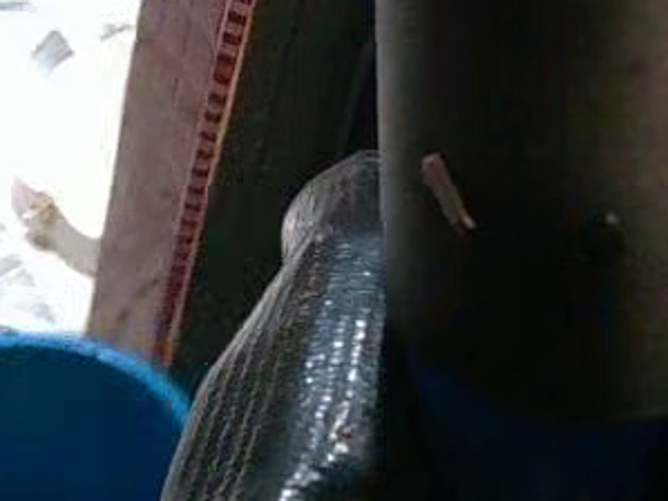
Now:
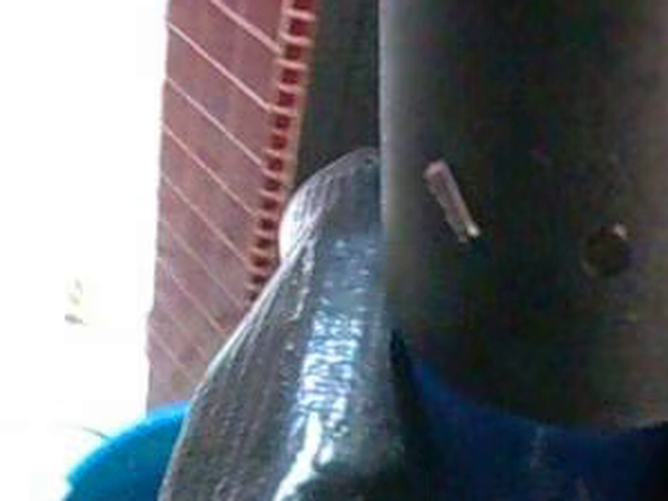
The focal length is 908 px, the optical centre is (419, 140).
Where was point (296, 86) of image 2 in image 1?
[241, 28]
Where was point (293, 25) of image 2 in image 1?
out of view
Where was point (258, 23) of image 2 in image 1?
out of view
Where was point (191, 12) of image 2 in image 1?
out of view
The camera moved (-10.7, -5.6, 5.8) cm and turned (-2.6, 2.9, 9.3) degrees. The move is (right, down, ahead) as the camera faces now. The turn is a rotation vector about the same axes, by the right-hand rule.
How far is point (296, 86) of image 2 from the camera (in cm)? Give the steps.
Match in image 1: (241, 28)
Lens distortion: small
With the camera's turn undone = (241, 28) rotated by (2.6, -2.9, -9.3) degrees = (172, 19)
Shift in x = 172 − 296 = -124 px
Pixels from centre = 172 − 419 = -247 px
Depth = (focal length × move right − pixels from centre × move ahead) ÷ shift = (908 × (-10.7) − (-247) × 5.8) ÷ (-124) = (-9715.6 − (-1432.6)) ÷ (-124) = -8283 ÷ (-124) = 66.8 cm
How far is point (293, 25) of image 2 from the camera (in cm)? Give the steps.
Match in image 1: out of view, so can't triangulate
Depth by eye ≈ 64.5 cm
